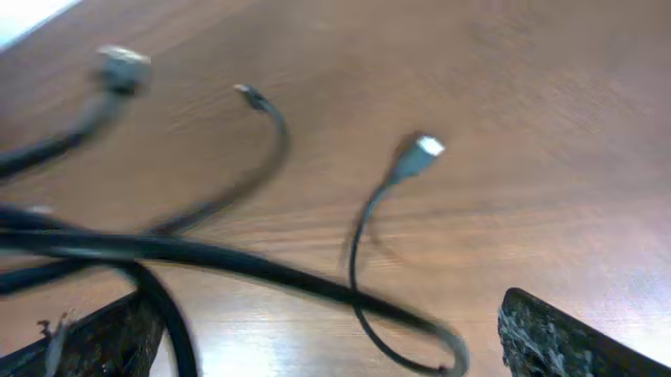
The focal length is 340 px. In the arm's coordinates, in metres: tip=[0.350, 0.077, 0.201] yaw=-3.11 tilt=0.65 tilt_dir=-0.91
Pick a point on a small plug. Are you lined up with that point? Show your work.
Small plug: pixel (417, 156)
Where the gripper would land, going straight down: (436, 248)
Error right in the image ≈ -0.015 m
Error up in the image ≈ 0.077 m
Image right, in the arm's axes = (cos(yaw), sin(yaw)) = (cos(-3.11), sin(-3.11)) = (-1.000, -0.032)
Image up, in the arm's axes = (-sin(yaw), cos(yaw)) = (0.032, -1.000)
Move = error right × image right + error up × image up = -0.015 × (-1.000, -0.032) + 0.077 × (0.032, -1.000) = (0.017, -0.077) m
Target = tip + move = (0.350, 0.077) + (0.017, -0.077) = (0.367, 0.000) m
Distance to move = √(0.017² + (-0.077)²) = 0.079 m
Lined up (within 0.02 m)? 0.079 ≥ 0.02, so no
